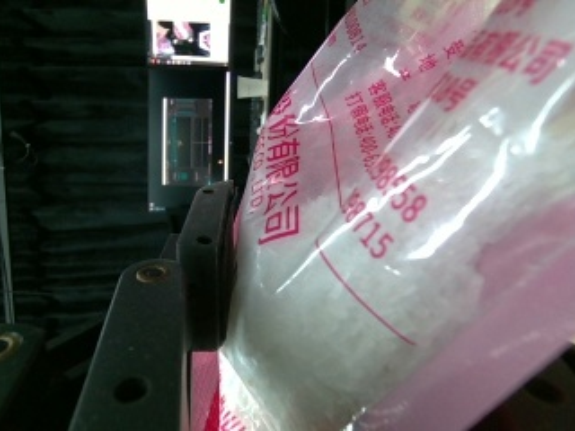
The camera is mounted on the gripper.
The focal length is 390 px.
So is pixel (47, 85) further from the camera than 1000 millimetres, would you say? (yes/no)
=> yes
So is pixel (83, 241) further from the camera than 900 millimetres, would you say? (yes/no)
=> yes
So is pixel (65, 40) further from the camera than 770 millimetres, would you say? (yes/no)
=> yes
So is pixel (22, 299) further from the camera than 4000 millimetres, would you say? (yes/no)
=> no
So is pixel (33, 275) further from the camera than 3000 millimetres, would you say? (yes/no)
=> no
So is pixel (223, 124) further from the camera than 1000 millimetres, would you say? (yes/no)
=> yes
